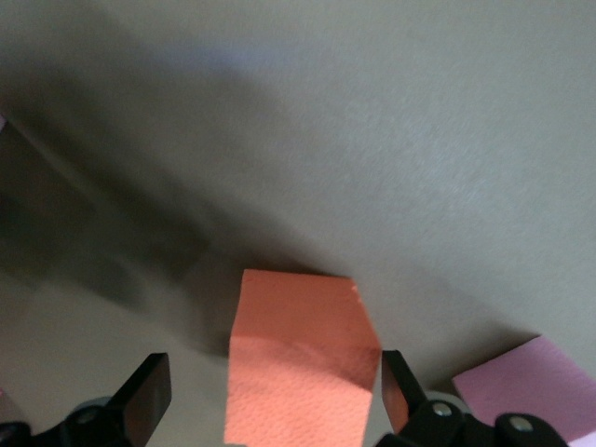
lateral and vertical fingertip move to the orange block at 304,348 (cm) = right 1.2 and up 1.6
camera-to-orange block at 304,348 distance (cm) = 13.7
L/R offset from the jaws to the pink block at 533,379 (cm) = right 13.7
gripper line to the pink block at 533,379, vertical (wrist cam) (cm) = down 2.7
the pink block at 533,379 axial distance ahead of gripper (cm) = 2.5
